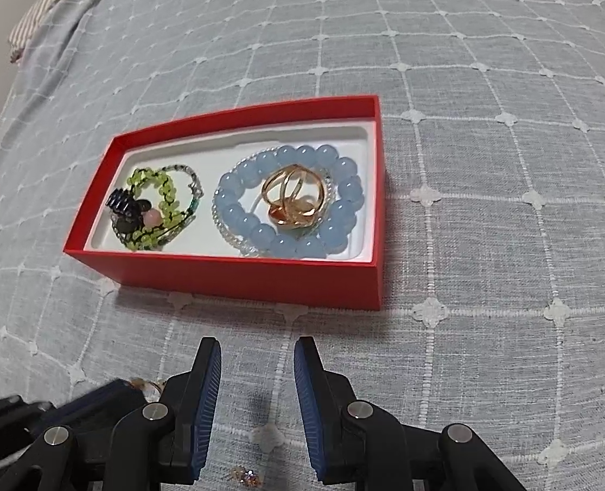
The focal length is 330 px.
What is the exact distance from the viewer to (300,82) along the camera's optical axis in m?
0.264

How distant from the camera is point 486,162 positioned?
0.184m

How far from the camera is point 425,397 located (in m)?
0.131

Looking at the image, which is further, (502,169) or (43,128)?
(43,128)

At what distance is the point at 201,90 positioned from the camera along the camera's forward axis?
0.301 m

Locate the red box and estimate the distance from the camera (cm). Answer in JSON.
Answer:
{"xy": [248, 278], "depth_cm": 14.5}

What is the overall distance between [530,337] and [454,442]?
98 millimetres

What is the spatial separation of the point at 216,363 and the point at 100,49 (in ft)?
2.543

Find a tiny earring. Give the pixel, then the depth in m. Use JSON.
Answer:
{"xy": [248, 476], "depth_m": 0.131}

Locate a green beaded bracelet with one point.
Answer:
[155,211]

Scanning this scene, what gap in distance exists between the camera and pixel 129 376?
0.172 metres

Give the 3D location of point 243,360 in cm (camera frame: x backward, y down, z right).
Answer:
(-16.3, 5.9, -3.0)

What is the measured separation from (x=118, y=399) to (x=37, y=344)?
15.0 centimetres

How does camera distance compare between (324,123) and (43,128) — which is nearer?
(324,123)

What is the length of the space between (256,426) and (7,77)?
1.654m

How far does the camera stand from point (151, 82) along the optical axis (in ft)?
1.160

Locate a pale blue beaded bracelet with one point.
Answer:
(339, 200)

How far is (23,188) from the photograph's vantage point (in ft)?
1.129

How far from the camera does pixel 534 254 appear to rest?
0.148 meters

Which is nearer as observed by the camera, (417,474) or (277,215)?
(417,474)

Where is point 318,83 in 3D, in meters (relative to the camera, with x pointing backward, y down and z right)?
(-0.258, -0.137, 0.016)
